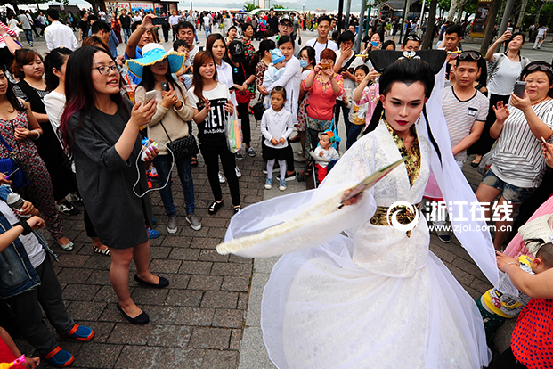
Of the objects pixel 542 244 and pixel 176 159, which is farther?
pixel 176 159

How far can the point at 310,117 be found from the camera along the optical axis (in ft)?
17.7

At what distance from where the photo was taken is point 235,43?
6.87 m

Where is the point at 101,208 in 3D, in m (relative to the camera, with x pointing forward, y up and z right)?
(2.63, -0.18, -1.32)

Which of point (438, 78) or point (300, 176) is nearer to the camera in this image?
point (438, 78)

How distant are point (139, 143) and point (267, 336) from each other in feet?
6.00

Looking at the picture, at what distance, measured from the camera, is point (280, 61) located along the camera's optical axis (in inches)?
216

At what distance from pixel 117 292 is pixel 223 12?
4737 centimetres

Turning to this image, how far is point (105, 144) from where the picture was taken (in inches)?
95.9

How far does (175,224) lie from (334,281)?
2.64 meters

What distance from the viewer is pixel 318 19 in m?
7.20

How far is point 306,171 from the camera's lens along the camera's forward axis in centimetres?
579

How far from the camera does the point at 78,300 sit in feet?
10.8

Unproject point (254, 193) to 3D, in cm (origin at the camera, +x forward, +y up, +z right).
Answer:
(532, -14, -34)

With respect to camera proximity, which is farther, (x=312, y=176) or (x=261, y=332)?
(x=312, y=176)

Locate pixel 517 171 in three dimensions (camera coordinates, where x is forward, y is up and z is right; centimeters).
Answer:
(359, 14, 252)

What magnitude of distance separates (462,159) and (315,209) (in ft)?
10.9

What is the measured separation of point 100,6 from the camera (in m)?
37.2

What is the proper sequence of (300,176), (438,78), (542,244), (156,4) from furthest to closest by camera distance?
(156,4) > (300,176) > (438,78) > (542,244)

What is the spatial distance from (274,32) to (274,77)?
24.4 ft

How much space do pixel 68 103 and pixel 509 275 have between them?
297 centimetres

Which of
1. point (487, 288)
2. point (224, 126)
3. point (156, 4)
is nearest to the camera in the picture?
point (487, 288)

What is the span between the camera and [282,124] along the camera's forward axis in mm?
5210
